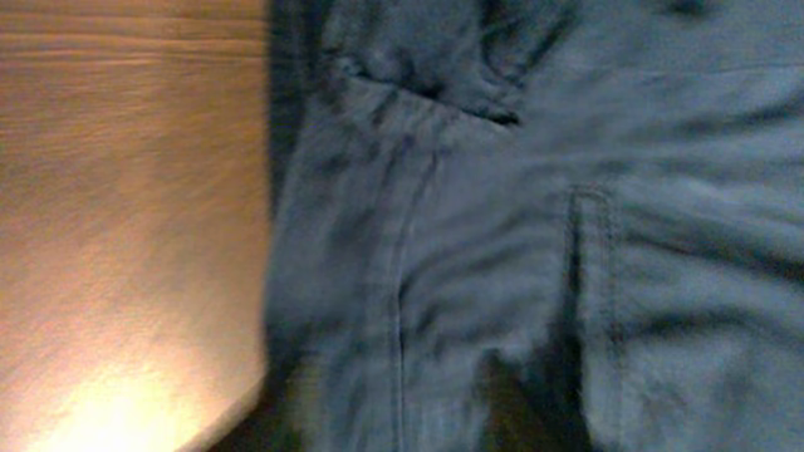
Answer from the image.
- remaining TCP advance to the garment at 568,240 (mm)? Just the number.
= 66
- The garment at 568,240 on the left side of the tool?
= No.
